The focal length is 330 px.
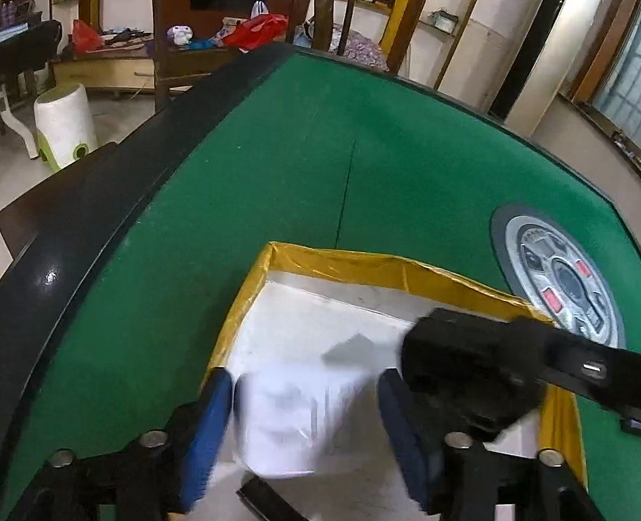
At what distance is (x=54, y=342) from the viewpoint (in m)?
0.124

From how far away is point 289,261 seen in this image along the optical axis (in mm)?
168

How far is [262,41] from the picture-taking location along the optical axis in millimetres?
1546

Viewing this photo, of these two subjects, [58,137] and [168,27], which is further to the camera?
[168,27]

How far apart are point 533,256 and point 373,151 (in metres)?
0.193

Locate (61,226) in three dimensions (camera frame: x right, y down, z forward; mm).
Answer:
(-167, -27, 167)

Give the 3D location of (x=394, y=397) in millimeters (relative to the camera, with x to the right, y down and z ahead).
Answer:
(23, 41, 93)

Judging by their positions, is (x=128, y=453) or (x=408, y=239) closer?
(x=128, y=453)

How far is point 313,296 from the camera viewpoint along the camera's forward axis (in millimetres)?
174

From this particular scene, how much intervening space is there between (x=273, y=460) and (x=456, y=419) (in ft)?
0.237

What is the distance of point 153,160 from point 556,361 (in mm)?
277

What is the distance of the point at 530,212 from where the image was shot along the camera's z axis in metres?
0.346

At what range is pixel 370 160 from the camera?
1.003 feet

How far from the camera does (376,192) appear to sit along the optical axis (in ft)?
0.889

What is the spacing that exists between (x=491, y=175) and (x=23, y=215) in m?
0.819

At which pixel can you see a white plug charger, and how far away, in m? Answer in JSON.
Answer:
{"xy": [297, 426], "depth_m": 0.096}

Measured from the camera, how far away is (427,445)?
0.228 feet

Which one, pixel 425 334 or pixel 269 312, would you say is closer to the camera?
pixel 425 334

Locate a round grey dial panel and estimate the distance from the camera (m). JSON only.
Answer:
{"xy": [561, 280], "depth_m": 0.275}
